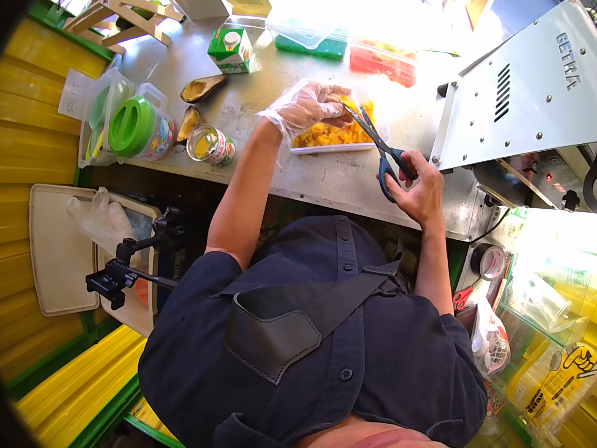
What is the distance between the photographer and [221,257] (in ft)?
1.140

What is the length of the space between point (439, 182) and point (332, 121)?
21.4cm

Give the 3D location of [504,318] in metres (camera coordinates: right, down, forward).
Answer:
(0.618, 0.303, 0.463)

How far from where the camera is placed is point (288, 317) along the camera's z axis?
0.654 ft

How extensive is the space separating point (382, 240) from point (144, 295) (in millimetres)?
1188

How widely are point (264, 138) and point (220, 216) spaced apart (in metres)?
0.143

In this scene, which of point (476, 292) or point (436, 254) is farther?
point (476, 292)

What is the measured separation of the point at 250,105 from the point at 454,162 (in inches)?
18.19

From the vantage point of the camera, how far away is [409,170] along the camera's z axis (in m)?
0.390

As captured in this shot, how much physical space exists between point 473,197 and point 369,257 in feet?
1.186

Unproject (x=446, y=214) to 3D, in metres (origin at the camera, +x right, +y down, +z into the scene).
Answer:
(0.351, -0.021, 0.480)

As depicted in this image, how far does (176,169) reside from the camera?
1.687 feet

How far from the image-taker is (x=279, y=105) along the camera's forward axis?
0.997 ft

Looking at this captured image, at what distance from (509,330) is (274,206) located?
1310 mm

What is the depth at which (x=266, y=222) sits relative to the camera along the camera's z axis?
140.0cm

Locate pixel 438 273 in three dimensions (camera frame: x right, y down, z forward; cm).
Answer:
(24.8, 9.1, 35.9)

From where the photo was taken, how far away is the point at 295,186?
1.663 feet

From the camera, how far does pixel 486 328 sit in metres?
0.428

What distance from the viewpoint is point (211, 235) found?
37.9 cm
